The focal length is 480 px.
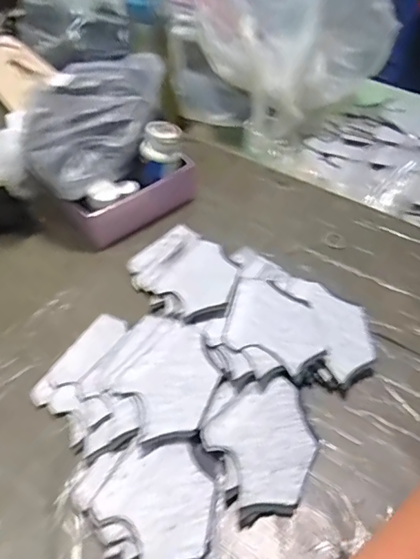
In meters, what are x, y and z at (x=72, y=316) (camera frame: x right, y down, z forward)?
(-0.166, 0.047, 0.591)

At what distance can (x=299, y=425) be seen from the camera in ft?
1.509

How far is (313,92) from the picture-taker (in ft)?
2.714

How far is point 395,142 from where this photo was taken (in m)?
0.852

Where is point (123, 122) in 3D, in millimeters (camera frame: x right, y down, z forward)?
(-107, -193, 637)

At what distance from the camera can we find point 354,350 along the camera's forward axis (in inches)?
20.48

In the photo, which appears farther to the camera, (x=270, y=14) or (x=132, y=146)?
(x=270, y=14)

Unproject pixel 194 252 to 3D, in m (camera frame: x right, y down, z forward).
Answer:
(-0.020, -0.032, 0.635)

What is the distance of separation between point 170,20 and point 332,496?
0.734 metres

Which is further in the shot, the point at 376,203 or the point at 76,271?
the point at 376,203

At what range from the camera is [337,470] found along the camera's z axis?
1.455 ft

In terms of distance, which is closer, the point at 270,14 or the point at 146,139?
the point at 146,139

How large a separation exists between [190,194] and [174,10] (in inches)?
12.85

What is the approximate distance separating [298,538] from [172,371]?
0.675ft

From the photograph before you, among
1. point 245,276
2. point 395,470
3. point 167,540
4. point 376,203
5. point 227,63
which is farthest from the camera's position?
point 227,63

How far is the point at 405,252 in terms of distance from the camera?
63.6 centimetres

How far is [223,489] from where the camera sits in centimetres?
42.4

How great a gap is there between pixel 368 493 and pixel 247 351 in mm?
185

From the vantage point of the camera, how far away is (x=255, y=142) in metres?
0.788

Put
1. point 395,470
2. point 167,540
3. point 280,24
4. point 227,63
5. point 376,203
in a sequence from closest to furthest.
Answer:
1. point 167,540
2. point 395,470
3. point 376,203
4. point 227,63
5. point 280,24

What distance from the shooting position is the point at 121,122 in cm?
63.7

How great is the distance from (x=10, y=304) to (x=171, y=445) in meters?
0.295

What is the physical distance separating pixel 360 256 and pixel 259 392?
0.846ft
